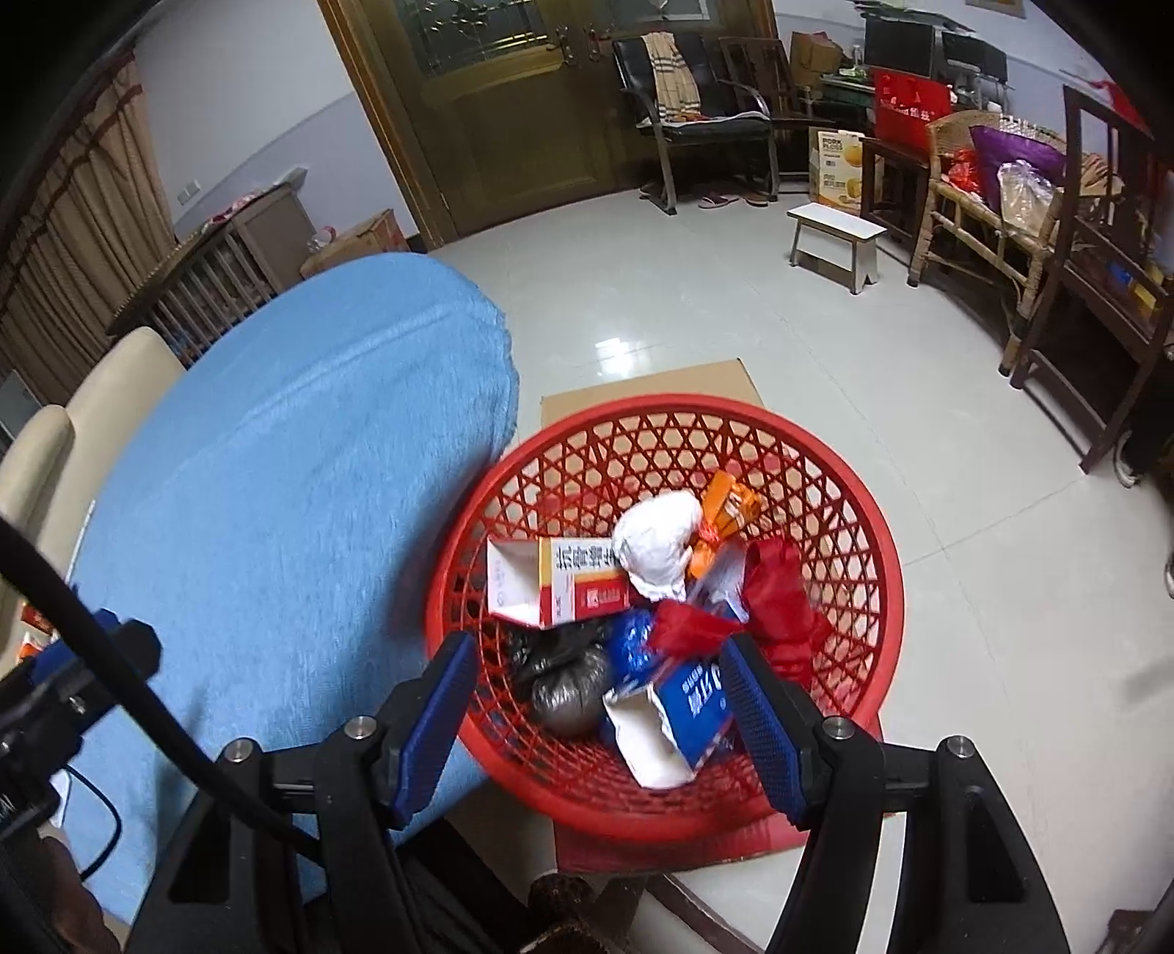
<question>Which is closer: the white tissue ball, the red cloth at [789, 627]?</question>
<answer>The red cloth</answer>
